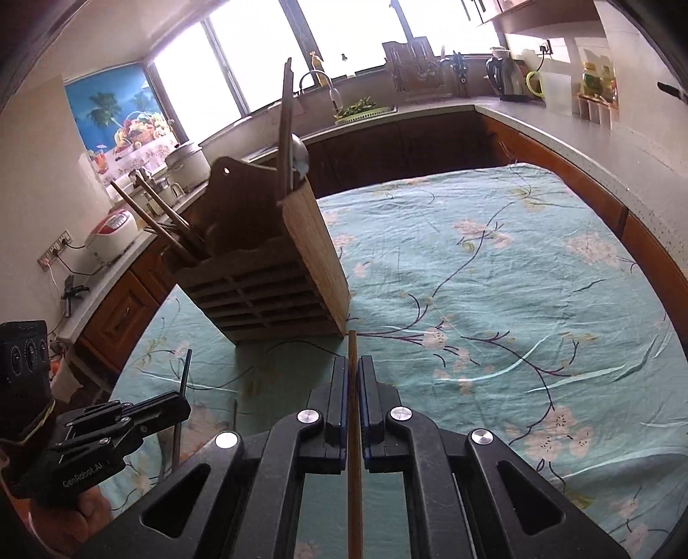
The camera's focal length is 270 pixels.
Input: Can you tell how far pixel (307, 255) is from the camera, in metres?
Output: about 0.197 metres
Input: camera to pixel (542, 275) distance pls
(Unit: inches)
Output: about 8.5 inches
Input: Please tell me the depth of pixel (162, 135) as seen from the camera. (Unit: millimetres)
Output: about 1486 millimetres
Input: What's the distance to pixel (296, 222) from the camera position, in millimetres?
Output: about 183 millimetres
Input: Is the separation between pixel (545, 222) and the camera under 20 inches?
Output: yes
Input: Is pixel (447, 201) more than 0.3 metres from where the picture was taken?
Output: yes
